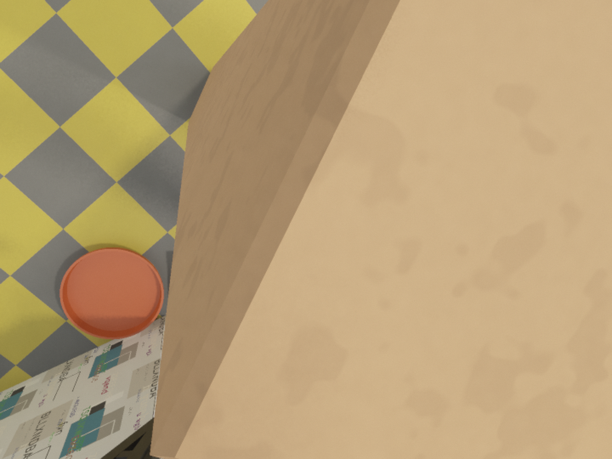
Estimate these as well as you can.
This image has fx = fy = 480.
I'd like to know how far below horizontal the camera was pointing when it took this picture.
70°

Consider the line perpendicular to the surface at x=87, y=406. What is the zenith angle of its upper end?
90°

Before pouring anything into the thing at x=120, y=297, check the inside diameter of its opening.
5cm

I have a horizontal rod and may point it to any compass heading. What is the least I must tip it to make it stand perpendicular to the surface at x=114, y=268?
90°

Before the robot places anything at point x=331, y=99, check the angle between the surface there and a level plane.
45°

